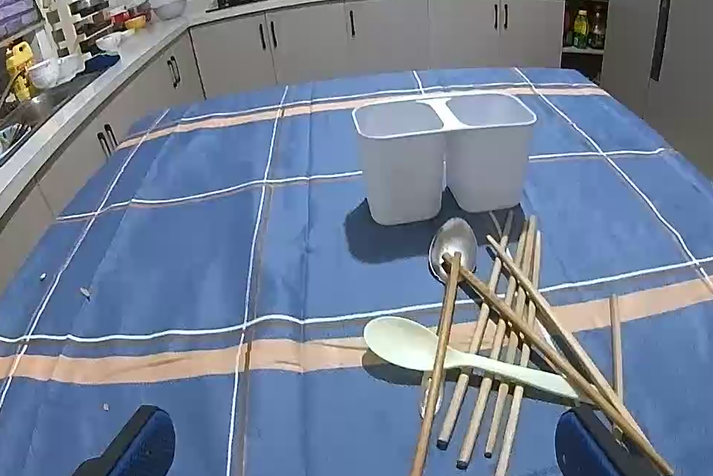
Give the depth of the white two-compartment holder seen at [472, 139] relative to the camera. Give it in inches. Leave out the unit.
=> 13.7
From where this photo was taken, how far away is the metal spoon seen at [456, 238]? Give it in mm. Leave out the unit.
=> 358
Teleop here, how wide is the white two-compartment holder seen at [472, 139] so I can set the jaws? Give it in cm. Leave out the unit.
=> 9.7
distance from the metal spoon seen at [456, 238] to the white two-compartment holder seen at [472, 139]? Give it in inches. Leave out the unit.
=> 3.3
